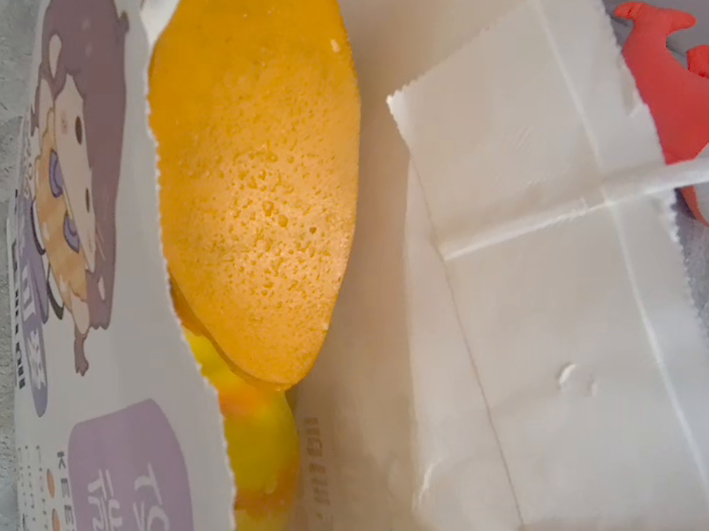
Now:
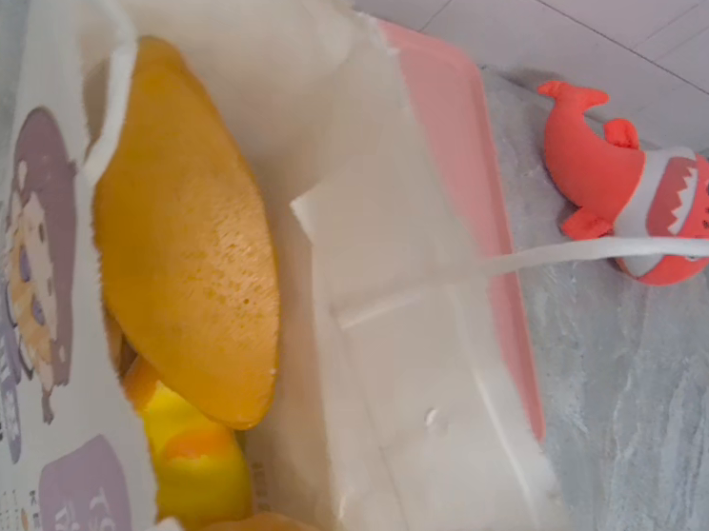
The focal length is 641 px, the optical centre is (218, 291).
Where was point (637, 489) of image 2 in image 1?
hidden
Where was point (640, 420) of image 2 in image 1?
hidden
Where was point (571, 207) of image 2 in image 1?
hidden
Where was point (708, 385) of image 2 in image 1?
out of view
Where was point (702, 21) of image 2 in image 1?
out of view
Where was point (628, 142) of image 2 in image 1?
out of view
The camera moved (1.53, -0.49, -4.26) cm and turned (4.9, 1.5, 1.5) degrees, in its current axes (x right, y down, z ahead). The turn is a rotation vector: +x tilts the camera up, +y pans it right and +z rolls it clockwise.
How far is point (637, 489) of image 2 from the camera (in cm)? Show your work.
Match in image 1: hidden, so can't triangulate
Estimated depth ≈ 59.7 cm
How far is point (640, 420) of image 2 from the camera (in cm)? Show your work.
Match in image 1: hidden, so can't triangulate
Estimated depth ≈ 62.6 cm
